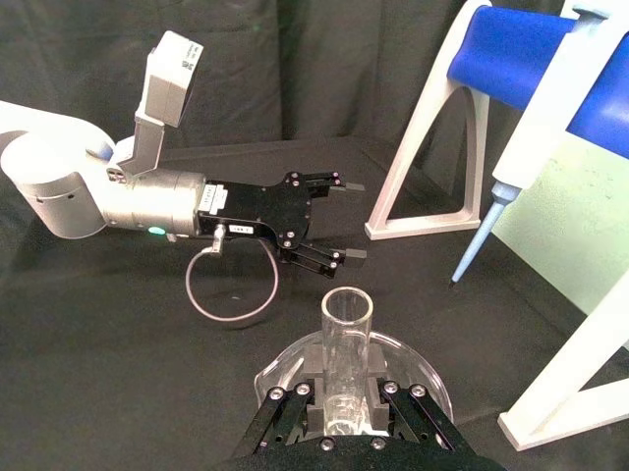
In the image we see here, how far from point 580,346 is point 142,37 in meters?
0.696

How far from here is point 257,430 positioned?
0.118 meters

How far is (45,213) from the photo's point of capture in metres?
0.321

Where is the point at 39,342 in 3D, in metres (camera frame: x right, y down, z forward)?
(-0.253, 0.099, 0.354)

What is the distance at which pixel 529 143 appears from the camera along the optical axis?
0.274m

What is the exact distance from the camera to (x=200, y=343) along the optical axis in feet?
1.186

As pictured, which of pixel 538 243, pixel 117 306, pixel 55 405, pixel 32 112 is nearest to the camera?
pixel 55 405

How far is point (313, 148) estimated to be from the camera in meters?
0.756

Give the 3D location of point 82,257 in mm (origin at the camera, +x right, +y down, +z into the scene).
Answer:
(-274, 25, 455)

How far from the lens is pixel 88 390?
31.8 centimetres

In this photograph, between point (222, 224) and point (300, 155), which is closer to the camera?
point (222, 224)

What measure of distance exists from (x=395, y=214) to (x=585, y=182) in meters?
0.398

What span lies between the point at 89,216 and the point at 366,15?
577 millimetres

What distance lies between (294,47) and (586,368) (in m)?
0.645

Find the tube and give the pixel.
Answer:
(346, 335)

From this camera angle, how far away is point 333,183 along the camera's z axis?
1.248 ft

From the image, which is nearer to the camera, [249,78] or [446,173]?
[249,78]

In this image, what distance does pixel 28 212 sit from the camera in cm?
76.3
